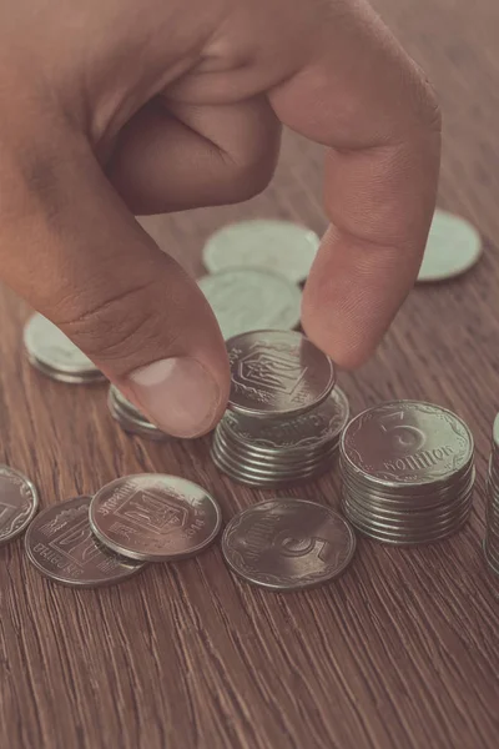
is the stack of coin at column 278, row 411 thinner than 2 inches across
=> Yes
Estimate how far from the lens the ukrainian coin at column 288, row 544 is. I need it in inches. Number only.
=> 12.3
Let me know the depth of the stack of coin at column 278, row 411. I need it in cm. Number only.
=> 32.6
